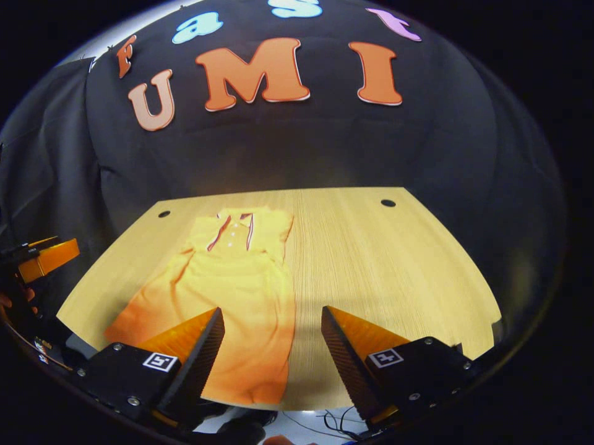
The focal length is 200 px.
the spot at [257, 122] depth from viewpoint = 22.2 inches
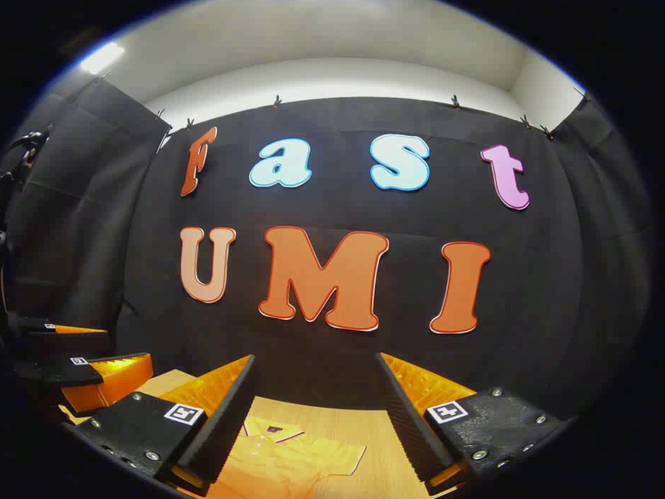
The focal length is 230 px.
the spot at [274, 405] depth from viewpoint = 22.2 inches
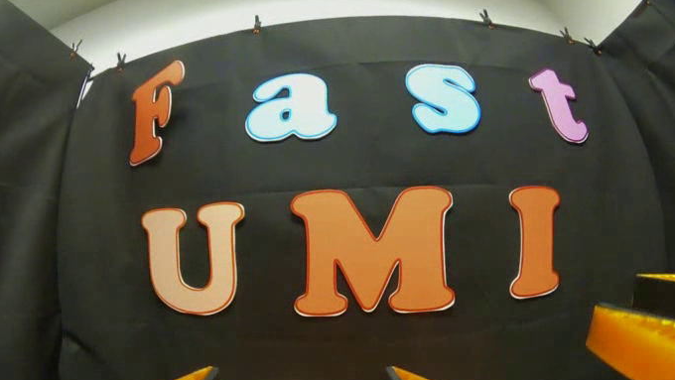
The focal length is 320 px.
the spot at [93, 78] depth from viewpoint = 38.5 inches
